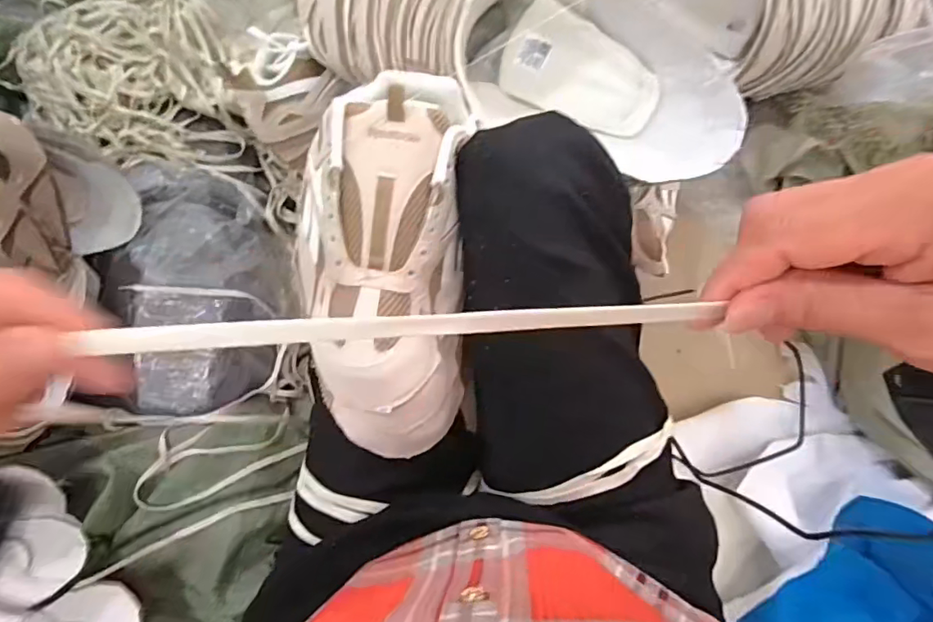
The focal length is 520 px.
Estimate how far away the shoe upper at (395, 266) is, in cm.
37.2
